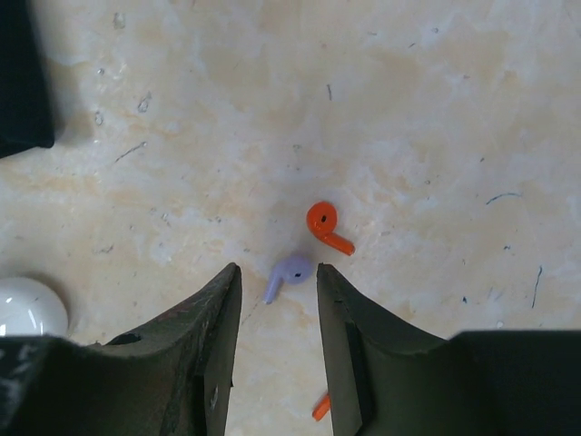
* **depth to the point at (x=216, y=163):** 18 cm.
* **distance camera to the point at (x=496, y=166):** 18 cm.
* **distance from the point at (x=198, y=162) to the point at (x=216, y=74):** 4 cm.
* **Euclidean distance the point at (x=496, y=166) to the point at (x=243, y=297):** 15 cm.
* **the point at (x=243, y=297) range from camera:** 20 cm.
